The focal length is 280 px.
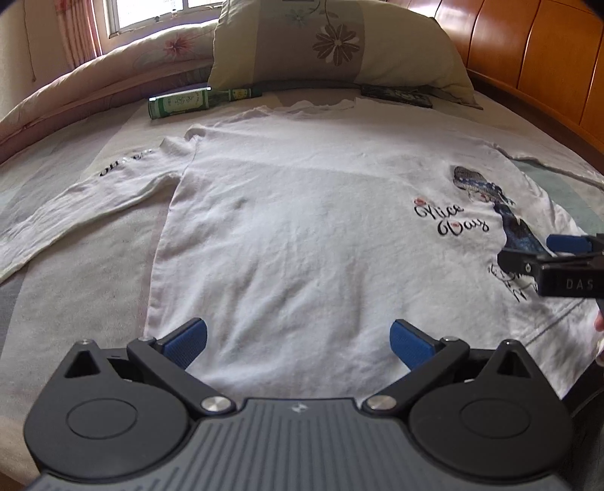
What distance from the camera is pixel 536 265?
14.5 centimetres

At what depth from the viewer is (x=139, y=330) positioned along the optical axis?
0.543ft

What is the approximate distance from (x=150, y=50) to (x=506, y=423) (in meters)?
0.937

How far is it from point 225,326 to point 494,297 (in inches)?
7.56

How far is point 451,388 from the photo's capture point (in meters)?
0.061

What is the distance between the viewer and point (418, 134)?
366 mm

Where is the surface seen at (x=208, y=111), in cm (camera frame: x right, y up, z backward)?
(-18.0, 28.5, -48.6)

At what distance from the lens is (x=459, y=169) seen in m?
0.298

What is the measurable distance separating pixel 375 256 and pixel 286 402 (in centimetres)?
15.7

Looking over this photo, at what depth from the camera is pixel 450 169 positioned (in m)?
0.295

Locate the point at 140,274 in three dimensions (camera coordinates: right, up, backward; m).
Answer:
(-0.127, -0.016, -0.200)

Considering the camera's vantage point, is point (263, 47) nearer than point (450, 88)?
Yes

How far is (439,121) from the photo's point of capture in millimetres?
417

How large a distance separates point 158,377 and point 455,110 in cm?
68.8

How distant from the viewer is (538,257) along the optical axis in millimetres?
146

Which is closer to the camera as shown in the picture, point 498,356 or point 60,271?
point 498,356

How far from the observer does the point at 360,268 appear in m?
0.196

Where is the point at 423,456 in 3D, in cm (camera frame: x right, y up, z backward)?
(2.6, -4.1, -4.3)

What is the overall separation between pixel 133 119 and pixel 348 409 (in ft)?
2.271

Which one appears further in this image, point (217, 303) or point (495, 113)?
point (495, 113)

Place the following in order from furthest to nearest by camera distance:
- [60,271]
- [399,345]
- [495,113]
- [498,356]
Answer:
[495,113] → [60,271] → [399,345] → [498,356]

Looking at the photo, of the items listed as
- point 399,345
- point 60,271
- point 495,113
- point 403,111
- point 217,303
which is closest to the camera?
point 399,345

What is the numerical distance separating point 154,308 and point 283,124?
331mm
